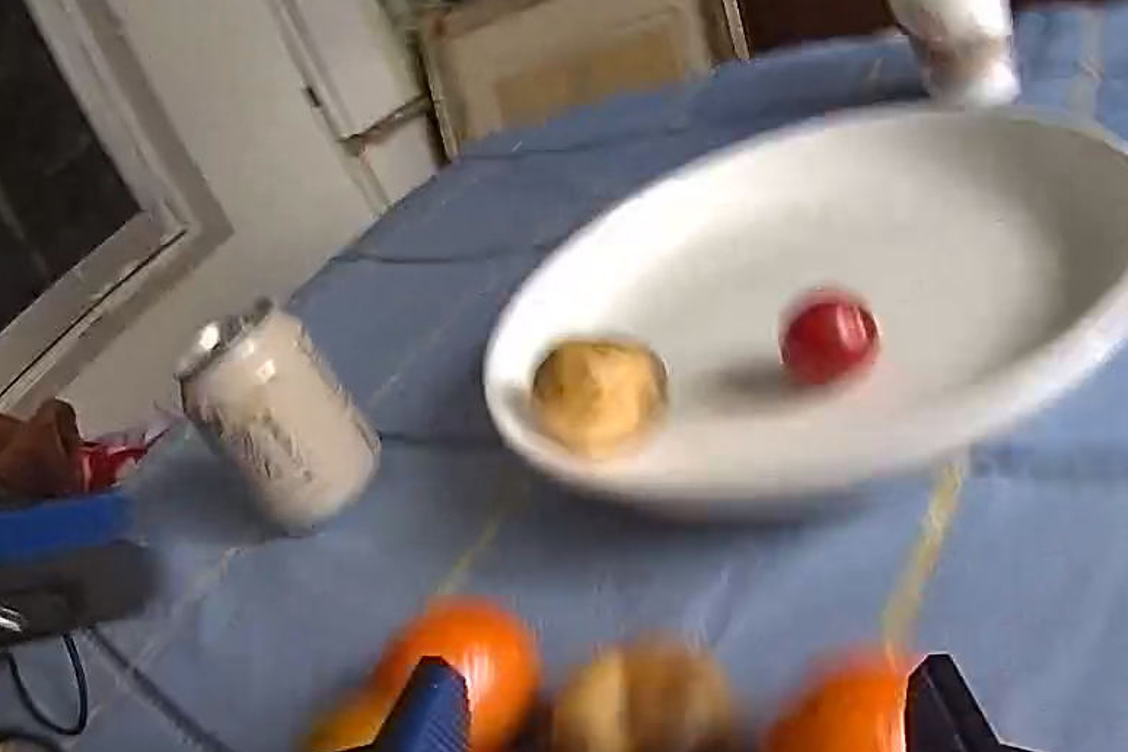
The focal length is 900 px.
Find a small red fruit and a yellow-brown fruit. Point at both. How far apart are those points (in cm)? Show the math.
Small red fruit: at (828, 338), depth ≈ 27.9 cm
Yellow-brown fruit: at (599, 394), depth ≈ 28.4 cm
Difference across the image ≈ 7.4 cm
Depth difference = 28.4 - 27.9 = 0.5 cm
Straight-line distance = sqrt(difference across the image^2 + depth difference^2) = sqrt(7.4^2 + 0.5^2) = 7.4 cm
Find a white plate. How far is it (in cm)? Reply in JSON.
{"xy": [832, 212], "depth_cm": 39.9}
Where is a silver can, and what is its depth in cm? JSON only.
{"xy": [279, 437], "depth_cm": 34.3}
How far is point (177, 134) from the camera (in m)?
1.259
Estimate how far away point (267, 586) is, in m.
0.349
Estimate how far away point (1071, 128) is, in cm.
32.4
